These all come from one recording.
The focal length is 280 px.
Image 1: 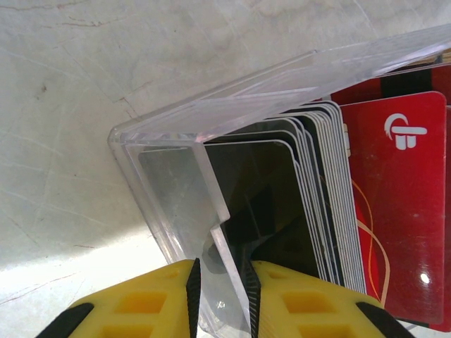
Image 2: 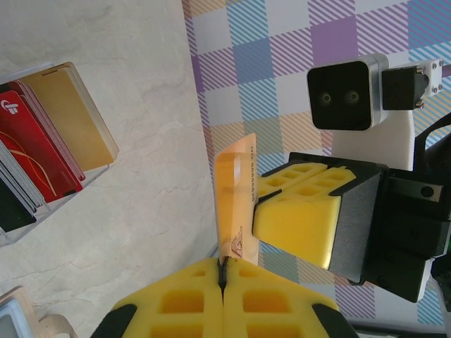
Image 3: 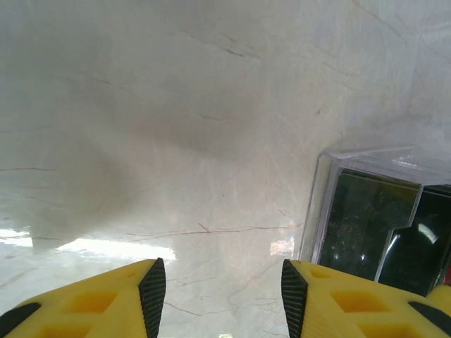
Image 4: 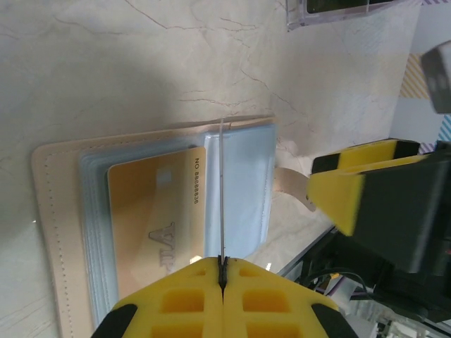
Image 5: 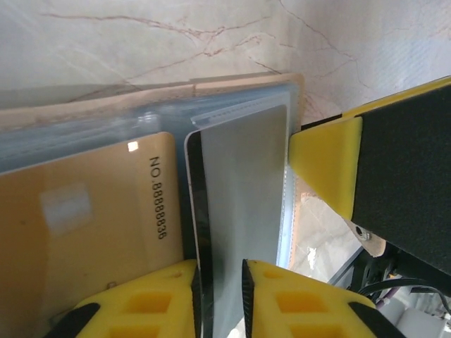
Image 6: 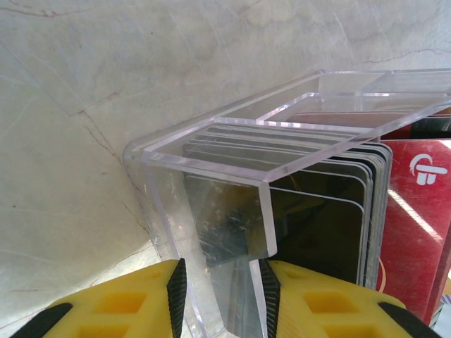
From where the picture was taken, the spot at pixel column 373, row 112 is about 85mm away.
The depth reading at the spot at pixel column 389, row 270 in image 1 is 93mm.
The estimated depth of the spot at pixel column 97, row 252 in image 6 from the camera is 91mm.
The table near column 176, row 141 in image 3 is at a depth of 110mm.
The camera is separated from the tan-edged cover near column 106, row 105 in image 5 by 68mm.
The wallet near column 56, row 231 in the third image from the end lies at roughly 106mm from the camera.
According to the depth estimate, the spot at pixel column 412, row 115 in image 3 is 183mm from the camera.
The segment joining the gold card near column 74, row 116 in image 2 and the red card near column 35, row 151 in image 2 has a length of 41mm.
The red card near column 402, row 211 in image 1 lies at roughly 81mm from the camera.
